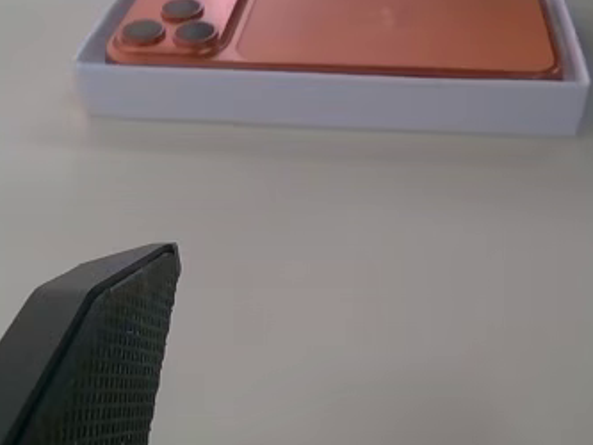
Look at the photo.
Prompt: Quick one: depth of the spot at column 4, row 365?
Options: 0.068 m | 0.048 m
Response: 0.068 m

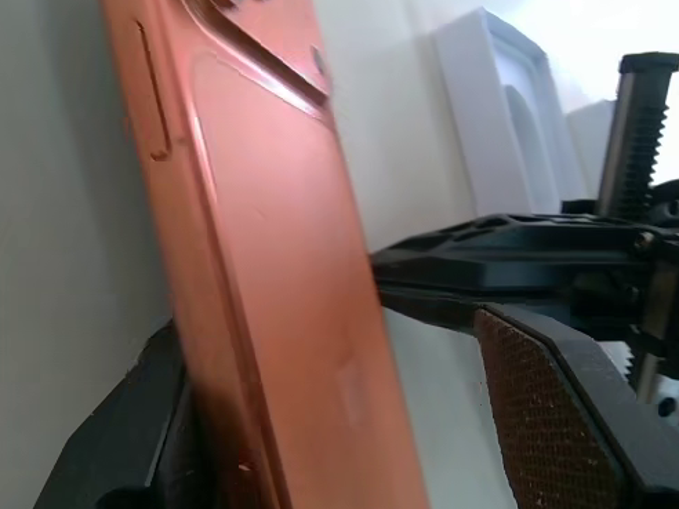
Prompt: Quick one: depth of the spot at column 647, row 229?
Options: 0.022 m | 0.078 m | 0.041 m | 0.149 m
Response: 0.149 m

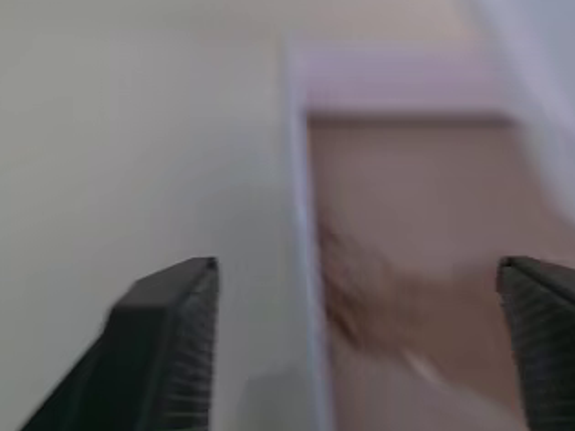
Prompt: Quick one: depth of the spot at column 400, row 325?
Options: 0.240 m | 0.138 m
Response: 0.138 m

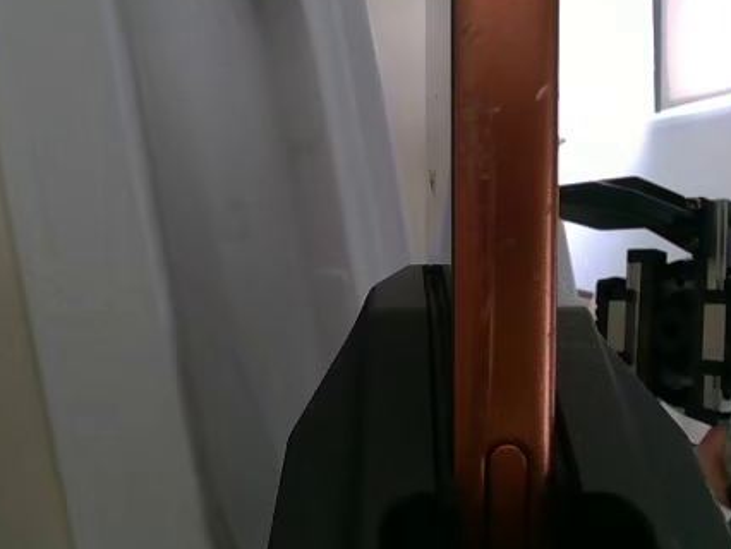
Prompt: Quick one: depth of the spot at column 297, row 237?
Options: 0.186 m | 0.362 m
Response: 0.186 m

